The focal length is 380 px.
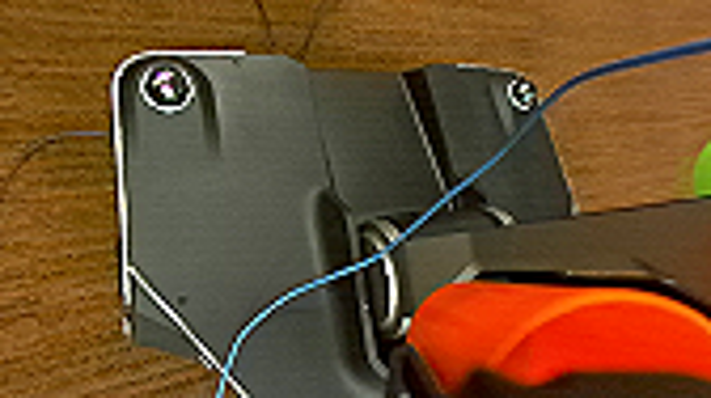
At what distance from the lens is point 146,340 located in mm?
373

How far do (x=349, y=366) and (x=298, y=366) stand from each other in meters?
0.054

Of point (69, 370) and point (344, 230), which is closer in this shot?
point (344, 230)

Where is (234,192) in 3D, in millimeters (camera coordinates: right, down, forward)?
(-135, -7, 431)

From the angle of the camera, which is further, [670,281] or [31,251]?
[31,251]

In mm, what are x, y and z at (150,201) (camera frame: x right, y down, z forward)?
(-214, 2, 400)

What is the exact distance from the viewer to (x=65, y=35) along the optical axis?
63.5cm

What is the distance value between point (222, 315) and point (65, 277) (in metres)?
0.385

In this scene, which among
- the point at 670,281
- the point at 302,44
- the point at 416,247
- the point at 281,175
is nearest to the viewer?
the point at 670,281

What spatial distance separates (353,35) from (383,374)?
669 mm

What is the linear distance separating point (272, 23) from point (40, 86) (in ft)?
1.337

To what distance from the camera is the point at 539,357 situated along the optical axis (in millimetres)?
163

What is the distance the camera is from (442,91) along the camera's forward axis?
0.599 metres

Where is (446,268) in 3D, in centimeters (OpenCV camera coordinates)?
(7.9, 6.0, 33.2)

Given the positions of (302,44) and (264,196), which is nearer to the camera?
(264,196)

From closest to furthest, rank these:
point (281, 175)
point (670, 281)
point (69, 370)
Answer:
point (670, 281)
point (281, 175)
point (69, 370)

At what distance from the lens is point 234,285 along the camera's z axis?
15.73 inches

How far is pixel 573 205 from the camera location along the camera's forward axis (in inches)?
25.40

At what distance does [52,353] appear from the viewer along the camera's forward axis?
58.1 centimetres

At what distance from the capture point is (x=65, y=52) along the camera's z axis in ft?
2.100

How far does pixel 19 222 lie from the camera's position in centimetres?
57.7

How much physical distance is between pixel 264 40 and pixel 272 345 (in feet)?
1.940

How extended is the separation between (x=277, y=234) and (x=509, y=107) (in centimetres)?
45.1
